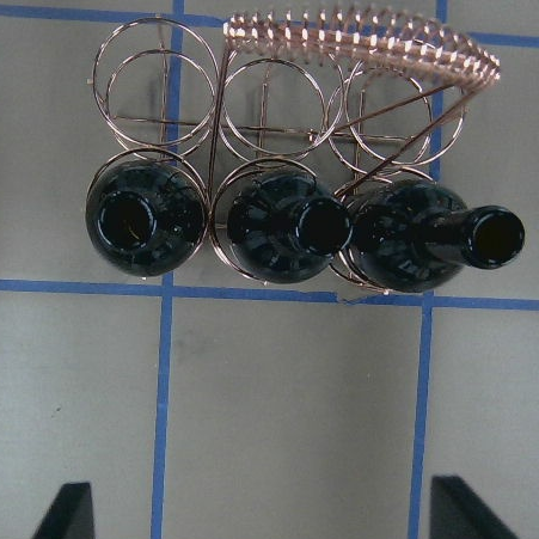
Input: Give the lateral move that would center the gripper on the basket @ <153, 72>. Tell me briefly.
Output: Looks like 6.9 centimeters to the left.
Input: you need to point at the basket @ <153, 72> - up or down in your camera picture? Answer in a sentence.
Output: Shift up.
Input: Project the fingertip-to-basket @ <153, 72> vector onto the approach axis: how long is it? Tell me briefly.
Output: Something like 34.9 centimeters.
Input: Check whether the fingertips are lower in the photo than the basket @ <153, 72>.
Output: Yes.
